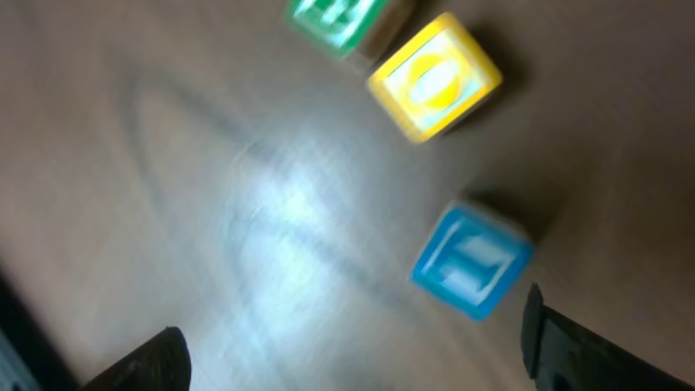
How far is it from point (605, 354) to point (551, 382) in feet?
0.067

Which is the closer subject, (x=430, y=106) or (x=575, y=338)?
(x=575, y=338)

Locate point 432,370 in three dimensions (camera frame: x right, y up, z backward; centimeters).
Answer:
(3.7, -7.7, -17.6)

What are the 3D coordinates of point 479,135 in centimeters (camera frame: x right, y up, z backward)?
(5.1, 2.3, -15.7)

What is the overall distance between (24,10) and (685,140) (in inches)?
12.44

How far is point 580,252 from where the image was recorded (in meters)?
0.151

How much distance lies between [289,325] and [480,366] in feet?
0.293

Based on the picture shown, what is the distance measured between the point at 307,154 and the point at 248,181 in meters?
0.033

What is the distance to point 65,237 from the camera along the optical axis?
234 millimetres

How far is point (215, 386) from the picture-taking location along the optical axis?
8.46 inches

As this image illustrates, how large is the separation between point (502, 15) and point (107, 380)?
0.529ft

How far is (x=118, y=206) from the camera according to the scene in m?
0.218

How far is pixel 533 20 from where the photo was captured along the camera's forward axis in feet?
0.481

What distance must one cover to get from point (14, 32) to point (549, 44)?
0.900 ft

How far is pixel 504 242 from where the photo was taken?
131mm

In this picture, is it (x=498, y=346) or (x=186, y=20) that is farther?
(x=186, y=20)

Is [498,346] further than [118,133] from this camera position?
No

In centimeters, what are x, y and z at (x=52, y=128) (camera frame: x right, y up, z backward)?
(-16.7, 3.8, -22.6)

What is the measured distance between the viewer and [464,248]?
136 millimetres

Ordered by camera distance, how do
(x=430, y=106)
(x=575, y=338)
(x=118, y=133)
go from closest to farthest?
(x=575, y=338) → (x=430, y=106) → (x=118, y=133)

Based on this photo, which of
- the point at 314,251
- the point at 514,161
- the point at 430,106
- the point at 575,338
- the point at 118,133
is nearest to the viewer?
the point at 575,338

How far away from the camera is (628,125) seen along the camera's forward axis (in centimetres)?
14.2

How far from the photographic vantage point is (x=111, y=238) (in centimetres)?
22.4
